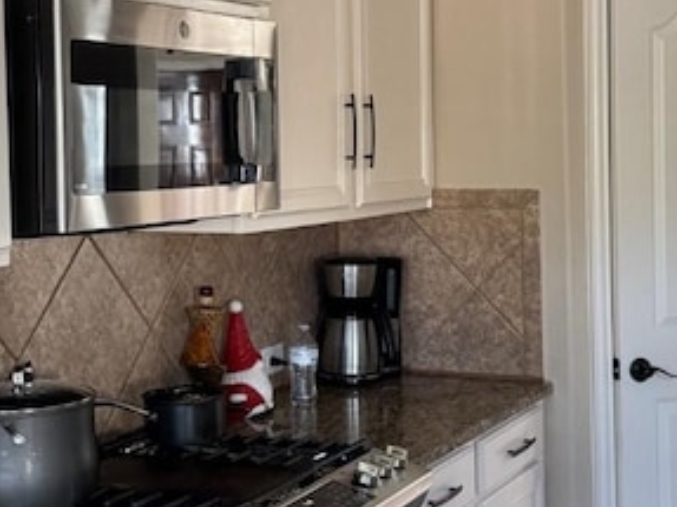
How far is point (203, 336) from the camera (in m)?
3.26
